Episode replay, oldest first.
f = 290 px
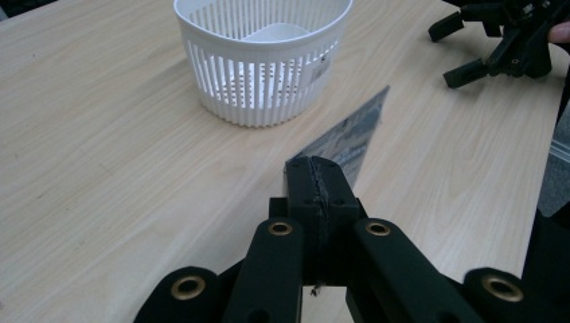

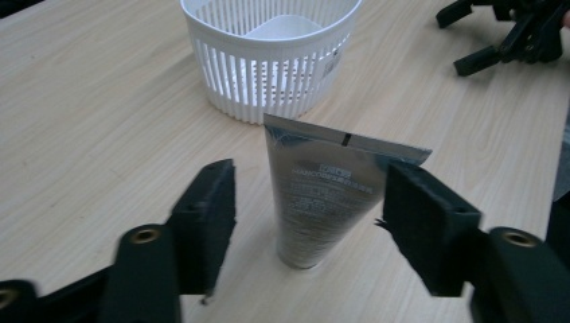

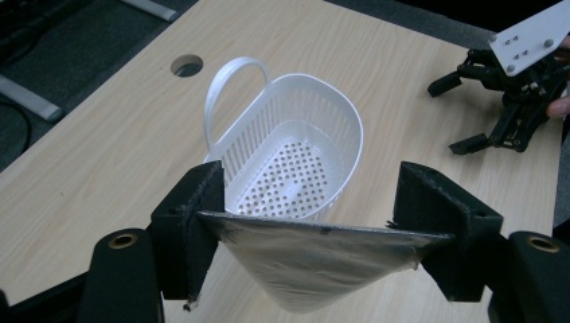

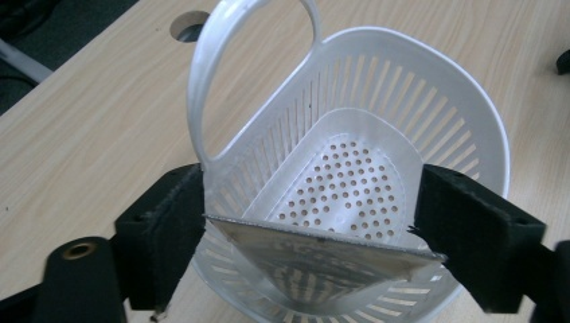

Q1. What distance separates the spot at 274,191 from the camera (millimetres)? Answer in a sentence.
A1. Seen from the camera, the spot at 274,191 lies at a depth of 213 millimetres.

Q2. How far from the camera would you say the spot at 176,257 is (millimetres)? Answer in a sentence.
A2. By my estimate, the spot at 176,257 is 78 millimetres from the camera.

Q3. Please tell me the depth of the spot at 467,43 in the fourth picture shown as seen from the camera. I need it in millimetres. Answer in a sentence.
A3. Measured from the camera, the spot at 467,43 in the fourth picture shown is 289 millimetres away.

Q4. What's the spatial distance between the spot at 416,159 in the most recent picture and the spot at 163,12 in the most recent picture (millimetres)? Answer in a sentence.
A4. The actual distance between the spot at 416,159 in the most recent picture and the spot at 163,12 in the most recent picture is close to 309 millimetres.

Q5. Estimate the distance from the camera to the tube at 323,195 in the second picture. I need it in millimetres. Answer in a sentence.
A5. The range from the camera to the tube at 323,195 in the second picture is 129 millimetres.

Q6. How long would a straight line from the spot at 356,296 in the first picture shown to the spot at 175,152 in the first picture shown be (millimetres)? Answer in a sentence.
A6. The spot at 356,296 in the first picture shown and the spot at 175,152 in the first picture shown sit about 230 millimetres from each other.

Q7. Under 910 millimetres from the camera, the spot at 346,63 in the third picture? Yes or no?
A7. Yes.

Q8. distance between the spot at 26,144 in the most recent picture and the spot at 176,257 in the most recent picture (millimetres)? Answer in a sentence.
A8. The spot at 26,144 in the most recent picture and the spot at 176,257 in the most recent picture sit about 278 millimetres from each other.

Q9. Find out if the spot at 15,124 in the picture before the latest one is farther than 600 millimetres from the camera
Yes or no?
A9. Yes.

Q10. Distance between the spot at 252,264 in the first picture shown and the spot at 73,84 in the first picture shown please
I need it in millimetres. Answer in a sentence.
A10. The distance separating the spot at 252,264 in the first picture shown and the spot at 73,84 in the first picture shown is roughly 341 millimetres.

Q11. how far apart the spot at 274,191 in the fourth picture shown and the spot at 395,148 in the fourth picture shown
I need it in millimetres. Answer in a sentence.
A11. The straight-line distance between the spot at 274,191 in the fourth picture shown and the spot at 395,148 in the fourth picture shown is 97 millimetres.

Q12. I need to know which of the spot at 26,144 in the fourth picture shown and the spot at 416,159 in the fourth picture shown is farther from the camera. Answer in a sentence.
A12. As for the spot at 26,144 in the fourth picture shown and the spot at 416,159 in the fourth picture shown, the farther away is the spot at 26,144 in the fourth picture shown.

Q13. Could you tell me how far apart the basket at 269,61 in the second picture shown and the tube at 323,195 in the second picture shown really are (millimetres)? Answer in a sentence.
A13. Measured in 3D, the distance from the basket at 269,61 in the second picture shown to the tube at 323,195 in the second picture shown is 122 millimetres.

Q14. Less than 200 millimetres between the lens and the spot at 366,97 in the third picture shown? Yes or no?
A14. No.

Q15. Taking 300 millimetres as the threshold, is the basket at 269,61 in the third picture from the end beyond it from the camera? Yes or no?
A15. No.

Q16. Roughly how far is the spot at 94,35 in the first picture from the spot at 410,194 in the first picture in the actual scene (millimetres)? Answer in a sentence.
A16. The direct distance between the spot at 94,35 in the first picture and the spot at 410,194 in the first picture works out to 400 millimetres.

